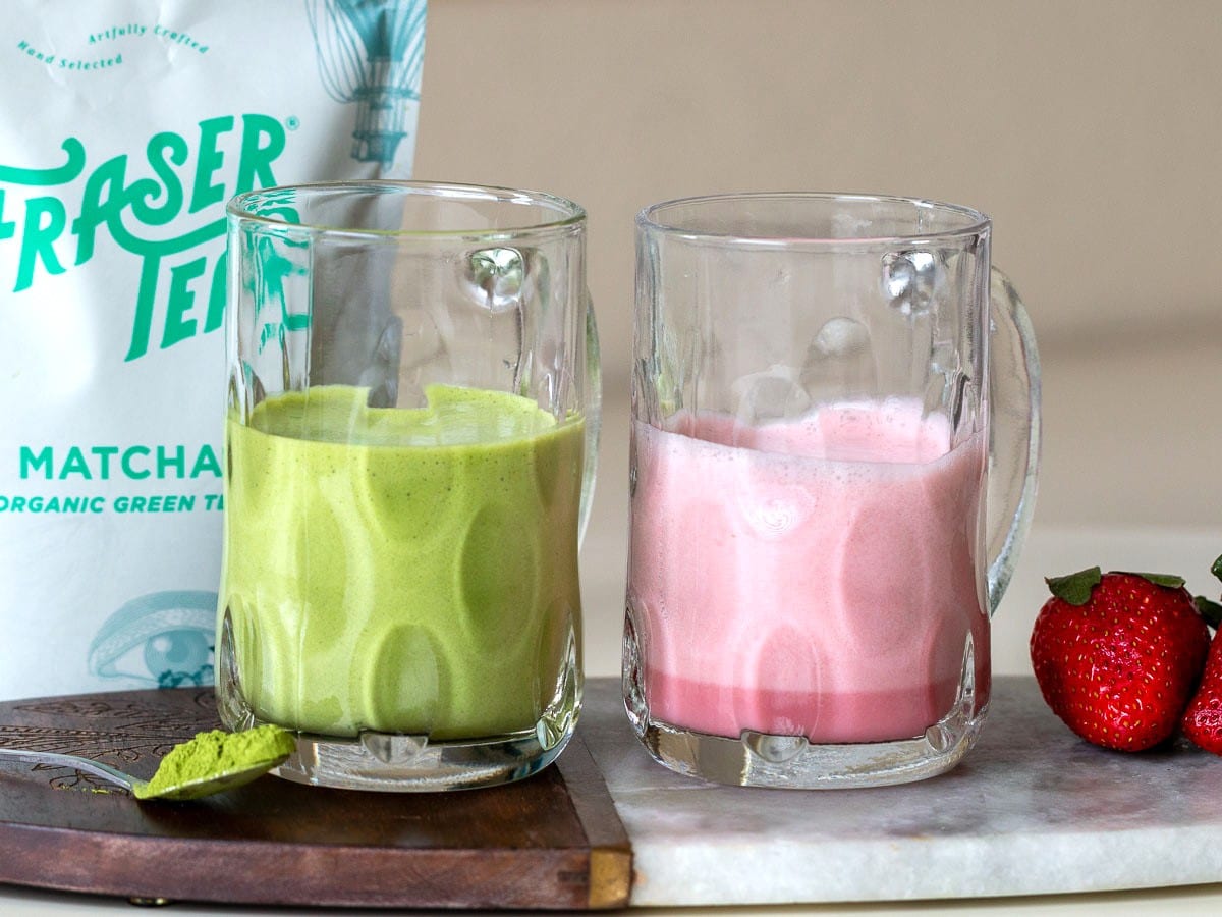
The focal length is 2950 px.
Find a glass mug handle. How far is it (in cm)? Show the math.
Location: (1009, 432)
Endpoints: (990, 615), (1007, 277)
Apparent size = sqrt((1007 - 990)**2 + (615 - 277)**2) = 338 px
Real size ~ 7.7 cm
Distance from the camera = focal length * real size / apparent size = 2950 * 7.7 / 338 = 67.2 cm
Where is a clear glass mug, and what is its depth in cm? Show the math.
Location: (407, 481)
Endpoints: (402, 789), (407, 182)
Apparent size = sqrt((407 - 402)**2 + (789 - 182)**2) = 607 px
Real size ~ 12.9 cm
Distance from the camera = focal length * real size / apparent size = 2950 * 12.9 / 607 = 62.7 cm
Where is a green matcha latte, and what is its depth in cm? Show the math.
Location: (402, 560)
Endpoints: (224, 562), (575, 560)
Apparent size = sqrt((575 - 224)**2 + (562 - 560)**2) = 351 px
Real size ~ 7.4 cm
Distance from the camera = focal length * real size / apparent size = 2950 * 7.4 / 351 = 62.2 cm
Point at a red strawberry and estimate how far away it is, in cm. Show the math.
Location: (1119, 655)
Endpoints: (1095, 568), (1142, 748)
Apparent size = sqrt((1142 - 1095)**2 + (748 - 568)**2) = 186 px
Real size ~ 4.2 cm
Distance from the camera = focal length * real size / apparent size = 2950 * 4.2 / 186 = 66.6 cm
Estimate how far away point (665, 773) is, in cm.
65.1
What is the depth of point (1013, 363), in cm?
66.5
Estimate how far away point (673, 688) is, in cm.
64.2
